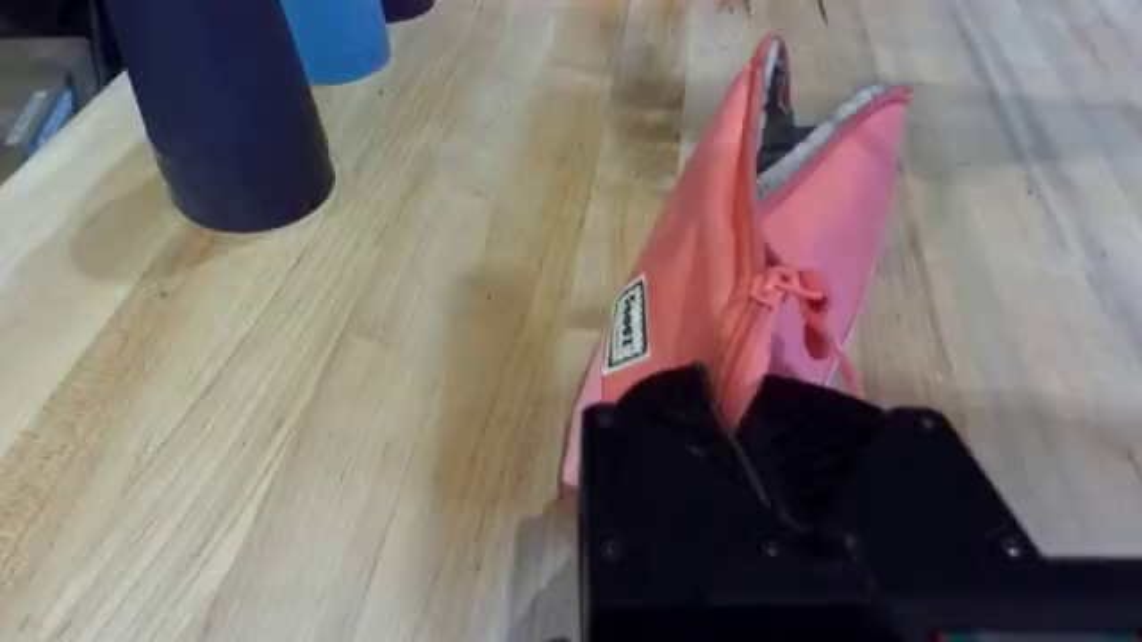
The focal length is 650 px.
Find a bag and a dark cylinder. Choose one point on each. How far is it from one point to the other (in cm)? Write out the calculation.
Bag: at (739, 300), depth: about 19.1 cm
Dark cylinder: at (227, 107), depth: about 26.2 cm
Difference across the image: about 20.4 cm
Depth difference = 26.2 - 19.1 = 7.1 cm
Straight-line distance = sqrt(difference across the image^2 + depth difference^2) = sqrt(20.4^2 + 7.1^2) = 21.6 cm
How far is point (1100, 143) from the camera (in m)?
0.441
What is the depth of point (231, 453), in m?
0.238
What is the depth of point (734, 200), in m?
0.211
